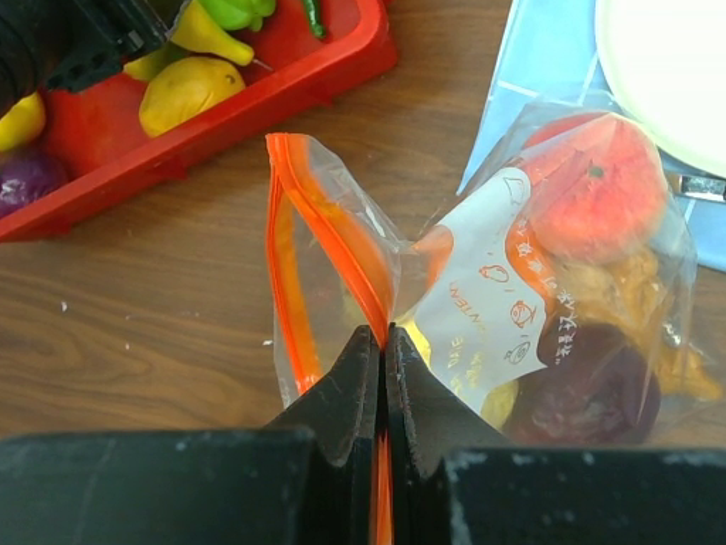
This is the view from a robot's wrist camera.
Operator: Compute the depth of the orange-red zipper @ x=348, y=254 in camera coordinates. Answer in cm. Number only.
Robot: 13.8
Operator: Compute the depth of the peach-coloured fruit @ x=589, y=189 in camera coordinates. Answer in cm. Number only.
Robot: 25.6
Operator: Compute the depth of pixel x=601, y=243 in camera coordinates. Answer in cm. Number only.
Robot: 25.7
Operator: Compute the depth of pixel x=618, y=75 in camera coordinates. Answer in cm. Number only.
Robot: 33.1
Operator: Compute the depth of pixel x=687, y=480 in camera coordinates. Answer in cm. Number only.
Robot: 3.1
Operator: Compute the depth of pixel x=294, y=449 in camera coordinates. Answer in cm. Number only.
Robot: 3.5
